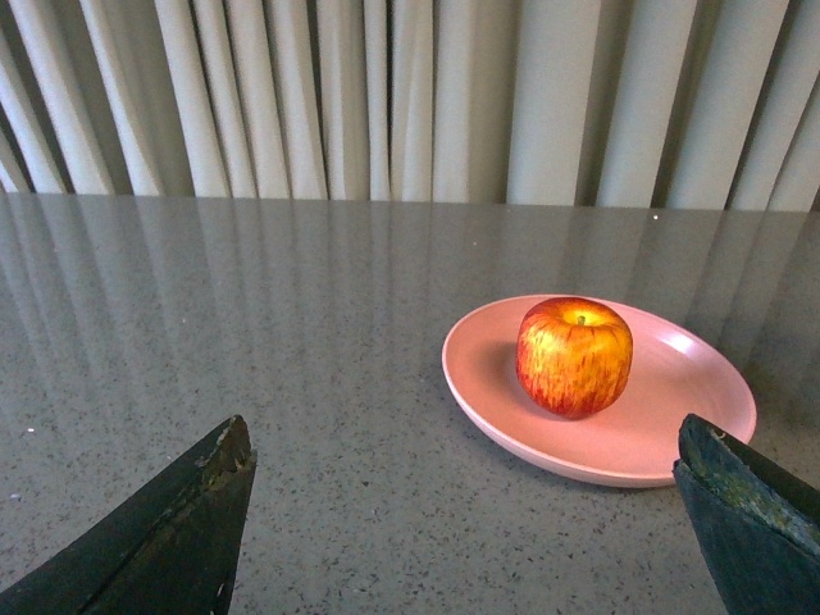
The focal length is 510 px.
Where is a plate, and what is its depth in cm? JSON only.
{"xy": [622, 447], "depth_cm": 30.6}
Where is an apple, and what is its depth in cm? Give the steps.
Pixel: (573, 349)
Edges: (574, 297), (574, 418)
Size in the image = 418 − 297 = 121 px
Actual size ≈ 7.5 cm
Distance from the camera = focal length × actual size / size in the image = 510 × 7.5 / 121 = 31.6 cm
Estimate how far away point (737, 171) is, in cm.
71.5
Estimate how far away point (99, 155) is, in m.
0.730
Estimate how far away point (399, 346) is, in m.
0.408
